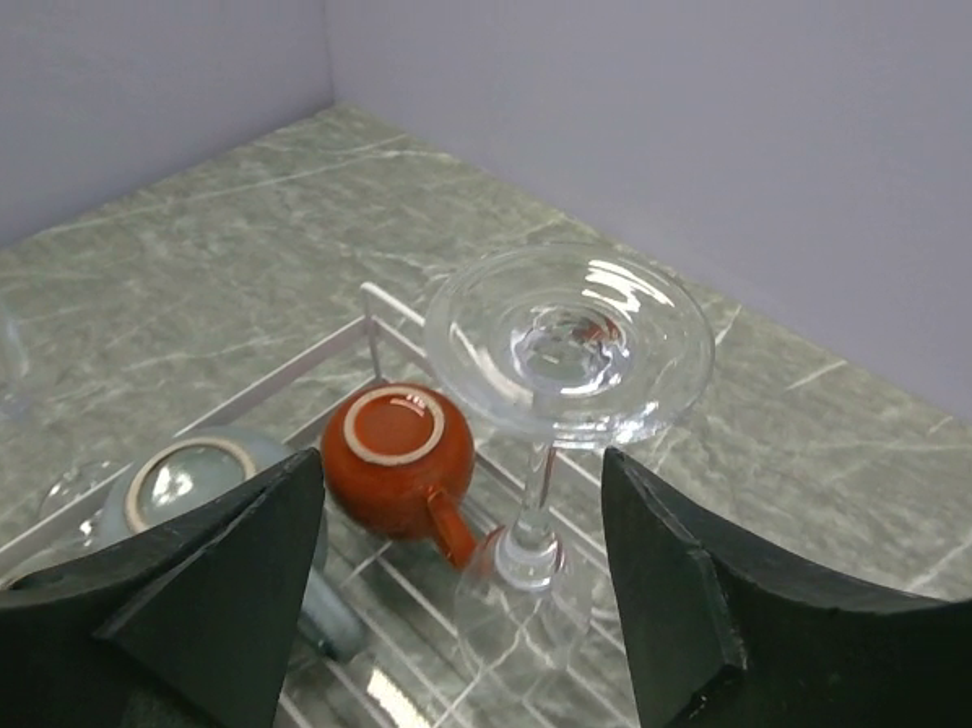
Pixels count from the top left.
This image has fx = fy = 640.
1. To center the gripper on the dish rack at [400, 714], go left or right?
Left.
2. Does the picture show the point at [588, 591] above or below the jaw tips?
Below.
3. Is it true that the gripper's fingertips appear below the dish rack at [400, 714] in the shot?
No.
